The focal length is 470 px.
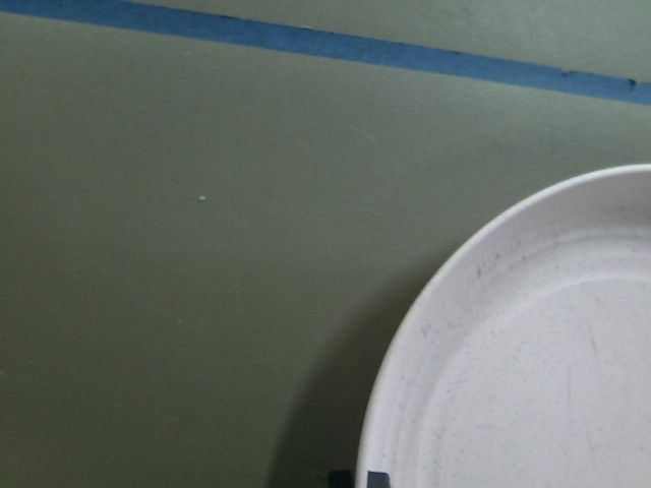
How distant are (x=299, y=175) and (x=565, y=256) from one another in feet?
0.353

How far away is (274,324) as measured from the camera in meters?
0.176

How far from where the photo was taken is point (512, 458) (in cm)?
17.3

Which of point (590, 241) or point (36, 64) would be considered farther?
point (590, 241)

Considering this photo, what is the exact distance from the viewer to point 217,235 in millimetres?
173

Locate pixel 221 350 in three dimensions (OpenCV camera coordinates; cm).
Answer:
(-3.8, 3.8, 17.2)

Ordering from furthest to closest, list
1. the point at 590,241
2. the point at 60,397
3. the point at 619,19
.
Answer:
the point at 619,19, the point at 590,241, the point at 60,397

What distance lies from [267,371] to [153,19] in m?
0.135

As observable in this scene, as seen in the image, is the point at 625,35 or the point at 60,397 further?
the point at 625,35

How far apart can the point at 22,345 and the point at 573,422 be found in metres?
0.200

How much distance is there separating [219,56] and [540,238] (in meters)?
0.137

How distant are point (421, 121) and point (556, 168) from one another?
0.205ft

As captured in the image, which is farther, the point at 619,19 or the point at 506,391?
the point at 619,19

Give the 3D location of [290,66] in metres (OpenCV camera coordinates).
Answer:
(-0.013, -0.068, 0.179)

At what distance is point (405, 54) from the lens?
0.615 feet

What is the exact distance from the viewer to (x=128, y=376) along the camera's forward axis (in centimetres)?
16.6

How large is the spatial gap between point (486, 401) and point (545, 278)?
5.3 centimetres

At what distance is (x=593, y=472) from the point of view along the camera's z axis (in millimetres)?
177

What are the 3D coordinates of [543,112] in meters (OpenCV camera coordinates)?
(0.091, -0.056, 0.198)

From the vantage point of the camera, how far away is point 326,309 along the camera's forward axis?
18.0 cm

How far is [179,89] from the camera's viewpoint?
6.75 inches

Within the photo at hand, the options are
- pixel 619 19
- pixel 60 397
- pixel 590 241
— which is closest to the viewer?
pixel 60 397

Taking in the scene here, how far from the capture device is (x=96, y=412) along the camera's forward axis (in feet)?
0.539
